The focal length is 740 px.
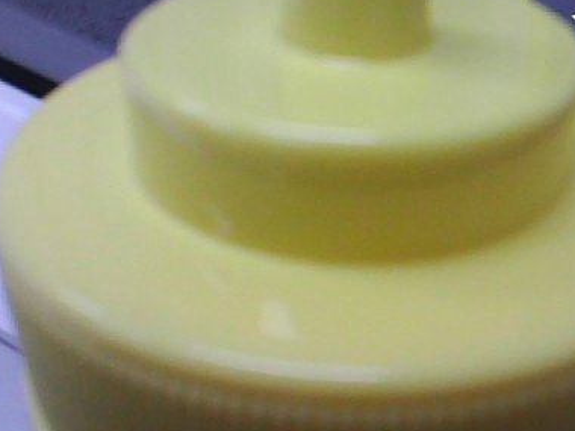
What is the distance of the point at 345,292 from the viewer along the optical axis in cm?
5.1

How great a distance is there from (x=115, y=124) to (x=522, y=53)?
0.115 ft

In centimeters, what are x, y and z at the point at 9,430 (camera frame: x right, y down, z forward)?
(-8.8, 6.9, 24.4)

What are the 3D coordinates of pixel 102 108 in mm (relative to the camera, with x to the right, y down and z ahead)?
(-17, -10, 68)

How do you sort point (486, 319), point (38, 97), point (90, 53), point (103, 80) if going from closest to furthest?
point (486, 319)
point (103, 80)
point (90, 53)
point (38, 97)

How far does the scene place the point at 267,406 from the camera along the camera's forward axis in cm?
4.7

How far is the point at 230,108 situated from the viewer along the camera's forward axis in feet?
0.17

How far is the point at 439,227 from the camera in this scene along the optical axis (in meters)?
0.05

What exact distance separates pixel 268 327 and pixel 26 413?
0.22 metres

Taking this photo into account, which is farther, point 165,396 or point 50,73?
point 50,73

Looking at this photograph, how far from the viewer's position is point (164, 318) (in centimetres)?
5.0

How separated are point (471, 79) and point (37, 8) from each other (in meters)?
0.38

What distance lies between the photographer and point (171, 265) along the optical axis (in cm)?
5.4

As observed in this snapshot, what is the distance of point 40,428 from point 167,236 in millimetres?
22

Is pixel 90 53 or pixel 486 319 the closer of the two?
pixel 486 319

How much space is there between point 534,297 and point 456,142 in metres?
0.01

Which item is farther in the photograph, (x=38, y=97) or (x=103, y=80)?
(x=38, y=97)

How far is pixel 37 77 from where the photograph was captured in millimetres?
454

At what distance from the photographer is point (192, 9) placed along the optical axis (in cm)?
6.7

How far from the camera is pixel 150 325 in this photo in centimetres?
5.0

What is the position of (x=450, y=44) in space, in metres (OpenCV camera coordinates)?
(0.014, -0.014, 0.061)

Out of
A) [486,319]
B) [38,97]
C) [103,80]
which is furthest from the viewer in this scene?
[38,97]

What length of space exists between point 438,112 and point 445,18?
16 millimetres
